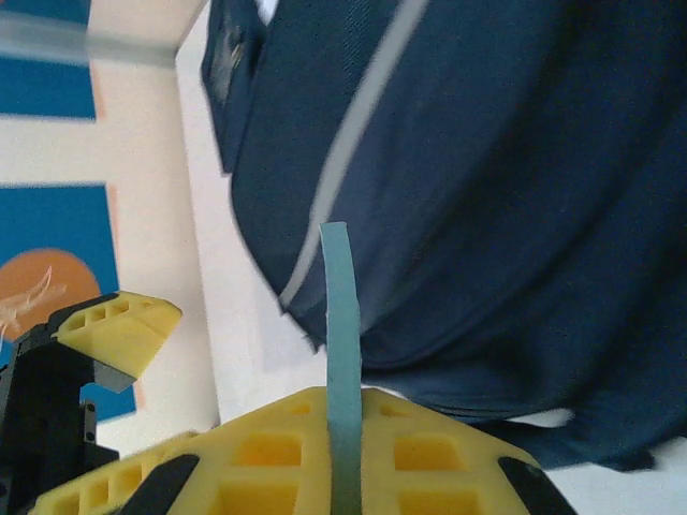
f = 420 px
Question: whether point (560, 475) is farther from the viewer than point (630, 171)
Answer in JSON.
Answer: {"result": true}

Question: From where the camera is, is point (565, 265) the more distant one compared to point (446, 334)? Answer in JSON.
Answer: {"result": false}

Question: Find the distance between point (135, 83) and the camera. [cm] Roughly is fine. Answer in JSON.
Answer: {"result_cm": 76}

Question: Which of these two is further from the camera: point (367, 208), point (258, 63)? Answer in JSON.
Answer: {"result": "point (258, 63)"}

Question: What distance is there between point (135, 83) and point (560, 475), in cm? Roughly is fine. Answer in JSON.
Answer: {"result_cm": 85}

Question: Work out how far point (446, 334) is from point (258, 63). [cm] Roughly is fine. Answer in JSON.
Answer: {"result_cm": 20}

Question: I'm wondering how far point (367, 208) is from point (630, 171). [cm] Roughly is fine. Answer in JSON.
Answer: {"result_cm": 10}

